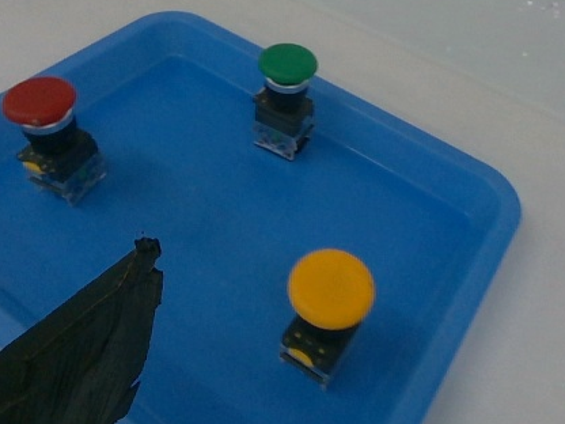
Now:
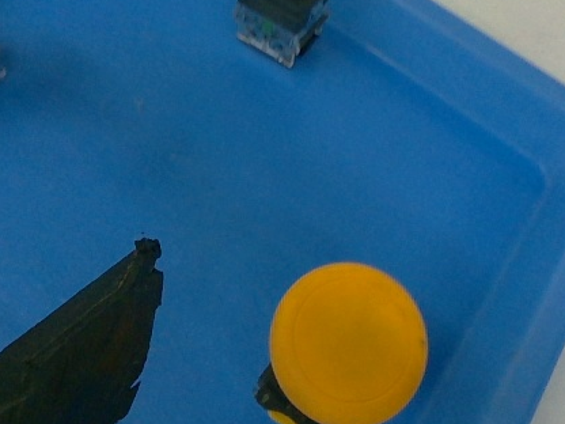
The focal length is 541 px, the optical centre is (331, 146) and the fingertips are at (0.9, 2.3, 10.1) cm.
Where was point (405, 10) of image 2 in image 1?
[366, 118]
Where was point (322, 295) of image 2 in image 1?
[314, 264]
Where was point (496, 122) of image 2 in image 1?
[432, 186]
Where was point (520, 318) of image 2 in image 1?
[445, 301]
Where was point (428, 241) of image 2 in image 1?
[387, 263]
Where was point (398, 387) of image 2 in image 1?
[359, 306]
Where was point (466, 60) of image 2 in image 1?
[408, 147]
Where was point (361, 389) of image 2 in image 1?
[338, 306]
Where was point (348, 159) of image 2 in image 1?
[332, 216]
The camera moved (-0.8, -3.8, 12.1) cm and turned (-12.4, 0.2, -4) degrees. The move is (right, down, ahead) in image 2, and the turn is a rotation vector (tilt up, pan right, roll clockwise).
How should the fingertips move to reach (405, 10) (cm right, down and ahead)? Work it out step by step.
Match in image 1: (366, 118)
Lens distortion: small
Corrected for the turn = (366, 118) rotated by (12.4, -0.2, 4) degrees = (371, 0)
Disparity in x = 371 − 405 = -34 px
Pixels from centre = 371 − 331 = 40 px
Depth = (focal length × move right − pixels from centre × move ahead) / disparity = (541 × (-0.8) − 40 × 12.1) / (-34) = (-432.8 − 484) / (-34) = -916.8 / (-34) = 27.0 cm
Right of the camera = (x − centre x) × depth / focal length = (405 − 331) × 27.0 / 541 = 3.7 cm
Down from the camera = (y − centre y) × depth / focal length = (10 − 146) × 27.0 / 541 = -6.8 cm
Offset = (right, down, depth) − fingertips = (3.7, -6.8, 27.0) − (0.9, 2.3, 10.1) = (2.8, -9.1, 16.9) cm
Is that point where the fingertips would close? no
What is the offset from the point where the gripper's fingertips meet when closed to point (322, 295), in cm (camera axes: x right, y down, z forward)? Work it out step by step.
Match in image 1: (314, 264)
Lens distortion: small
Corrected for the turn = (314, 264) rotated by (12.4, -0.2, 4) degrees = (309, 144)
Disparity in y = 144 − 295 = -151 px
Pixels from centre = 144 − 146 = -2 px
Depth = (focal length × move down − pixels from centre × move ahead) / disparity = (541 × (-3.8) − (-2) × 12.1) / (-151) = (-2055.8 − (-24.2)) / (-151) = -2031.6 / (-151) = 13.5 cm
Right of the camera = (x − centre x) × depth / focal length = (322 − 331) × 13.5 / 541 = -0.2 cm
Down from the camera = (y − centre y) × depth / focal length = (295 − 146) × 13.5 / 541 = 3.7 cm
Offset = (right, down, depth) − fingertips = (-0.2, 3.7, 13.5) − (0.9, 2.3, 10.1) = (-1.1, 1.4, 3.4) cm
Is that point where the fingertips would close? no
